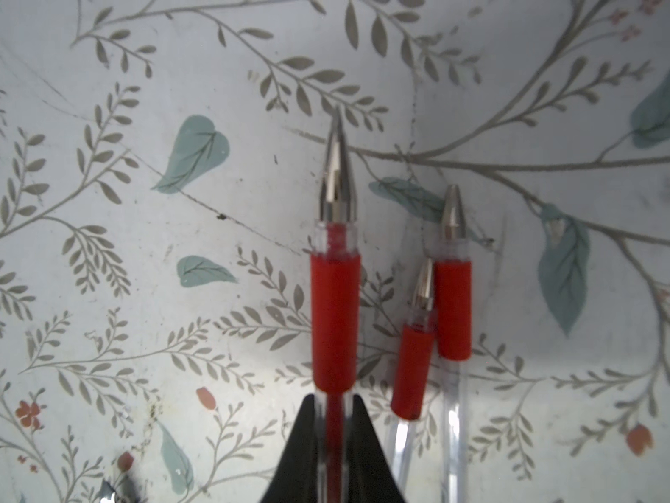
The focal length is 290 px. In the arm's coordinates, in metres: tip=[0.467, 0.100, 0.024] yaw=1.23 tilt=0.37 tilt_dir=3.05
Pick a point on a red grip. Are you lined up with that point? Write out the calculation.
Red grip: pixel (452, 273)
Spot straight below the gripper: (341, 392)
Error right in the image ≈ 0.035 m
Error up in the image ≈ 0.045 m
Image right, in the arm's axes = (cos(yaw), sin(yaw)) = (cos(1.23), sin(1.23)) = (0.334, 0.942)
Image up, in the arm's axes = (-sin(yaw), cos(yaw)) = (-0.942, 0.334)
Move = error right * image right + error up * image up = 0.035 * (0.334, 0.942) + 0.045 * (-0.942, 0.334) = (-0.031, 0.048) m
Goal = tip + move = (0.467, 0.100) + (-0.031, 0.048) = (0.436, 0.148) m
Length of the move = sqrt((-0.031)^2 + 0.048^2) = 0.057 m
Lined up (within 0.02 m)? 0.057 >= 0.02, so no
